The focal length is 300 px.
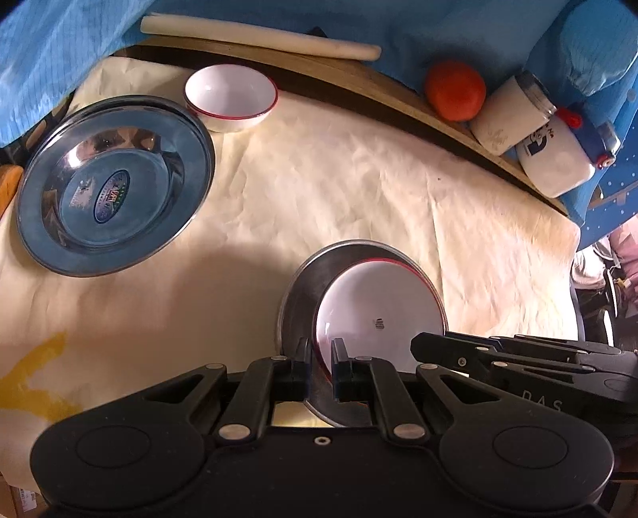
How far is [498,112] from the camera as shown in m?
0.26

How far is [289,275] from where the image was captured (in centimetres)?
22.3

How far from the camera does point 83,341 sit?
14.7 cm

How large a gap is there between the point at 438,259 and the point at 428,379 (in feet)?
0.75

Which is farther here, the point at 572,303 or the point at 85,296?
the point at 572,303

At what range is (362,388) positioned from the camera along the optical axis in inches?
3.91

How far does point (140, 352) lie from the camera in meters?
0.16

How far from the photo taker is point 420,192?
314mm

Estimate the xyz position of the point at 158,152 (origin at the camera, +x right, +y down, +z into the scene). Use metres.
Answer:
(-0.131, -0.098, 0.200)

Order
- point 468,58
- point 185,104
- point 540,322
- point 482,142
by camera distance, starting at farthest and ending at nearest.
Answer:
point 540,322 → point 482,142 → point 468,58 → point 185,104

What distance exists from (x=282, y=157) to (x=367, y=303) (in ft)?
0.53

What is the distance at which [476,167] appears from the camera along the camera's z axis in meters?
0.36

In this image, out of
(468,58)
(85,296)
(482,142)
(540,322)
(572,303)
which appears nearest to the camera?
(85,296)

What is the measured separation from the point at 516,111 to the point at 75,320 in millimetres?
441

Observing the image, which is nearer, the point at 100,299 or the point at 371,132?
the point at 100,299

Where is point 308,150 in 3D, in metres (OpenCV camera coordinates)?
(-0.013, -0.119, 0.272)

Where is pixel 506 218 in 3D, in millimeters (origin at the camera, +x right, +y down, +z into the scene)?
(268, -81, 370)

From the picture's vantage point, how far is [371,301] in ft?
0.58

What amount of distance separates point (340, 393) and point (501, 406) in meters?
0.06

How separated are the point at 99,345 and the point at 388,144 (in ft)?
1.10

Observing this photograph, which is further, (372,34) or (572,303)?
(572,303)

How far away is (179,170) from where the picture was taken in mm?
199

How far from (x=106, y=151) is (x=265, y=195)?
0.15 meters
